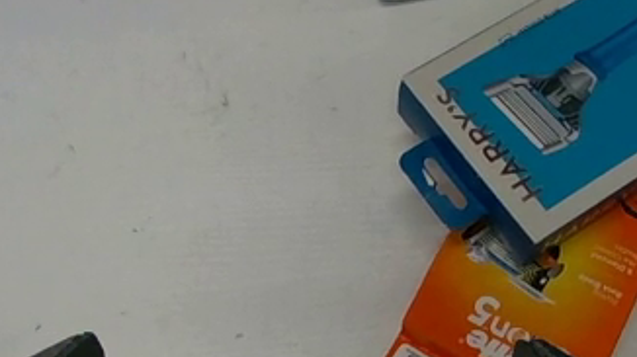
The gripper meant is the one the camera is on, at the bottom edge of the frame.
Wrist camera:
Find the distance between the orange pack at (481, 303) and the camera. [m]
The camera is 0.392 metres from the orange pack at (481, 303).
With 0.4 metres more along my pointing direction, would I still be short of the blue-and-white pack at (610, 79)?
no
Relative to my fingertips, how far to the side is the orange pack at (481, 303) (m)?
Approximately 0.077 metres to the right.
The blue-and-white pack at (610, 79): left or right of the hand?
Going by the photo, right.
